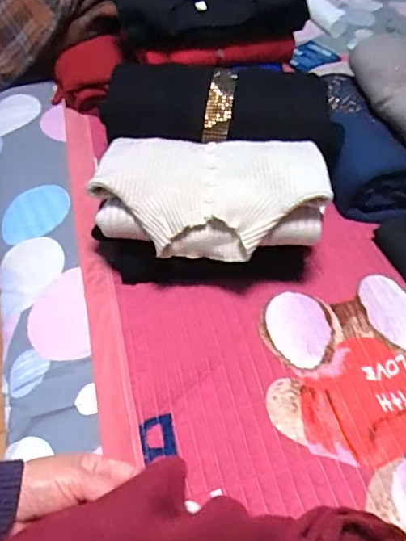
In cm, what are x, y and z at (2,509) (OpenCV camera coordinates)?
(-13.7, 16.2, 34.5)

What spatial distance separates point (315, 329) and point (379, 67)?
0.427 metres

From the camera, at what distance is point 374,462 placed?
1.536ft

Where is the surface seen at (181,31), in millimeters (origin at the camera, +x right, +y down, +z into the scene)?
(-31, -354, 713)

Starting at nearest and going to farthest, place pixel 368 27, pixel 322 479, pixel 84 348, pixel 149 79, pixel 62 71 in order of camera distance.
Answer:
pixel 322 479 < pixel 84 348 < pixel 149 79 < pixel 62 71 < pixel 368 27

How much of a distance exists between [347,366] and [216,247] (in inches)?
7.47

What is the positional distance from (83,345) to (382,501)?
1.080ft

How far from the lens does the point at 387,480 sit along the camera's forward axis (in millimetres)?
459

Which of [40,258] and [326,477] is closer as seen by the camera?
[326,477]

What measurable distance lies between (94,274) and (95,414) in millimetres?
170

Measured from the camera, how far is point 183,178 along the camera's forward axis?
560 millimetres

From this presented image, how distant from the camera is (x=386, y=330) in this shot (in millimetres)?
554

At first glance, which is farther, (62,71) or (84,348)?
(62,71)

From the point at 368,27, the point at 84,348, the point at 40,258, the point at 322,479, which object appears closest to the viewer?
the point at 322,479

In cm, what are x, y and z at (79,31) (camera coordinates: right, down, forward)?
(-19.8, -38.7, 78.3)

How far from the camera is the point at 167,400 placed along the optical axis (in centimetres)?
49.7

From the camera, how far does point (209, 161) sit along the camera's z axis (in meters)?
0.574

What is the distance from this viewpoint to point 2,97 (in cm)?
84.6

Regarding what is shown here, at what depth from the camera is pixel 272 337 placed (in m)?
0.546

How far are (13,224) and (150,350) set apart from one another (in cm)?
28.2

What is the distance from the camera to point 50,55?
0.813m

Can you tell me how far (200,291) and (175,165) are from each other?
0.496 ft
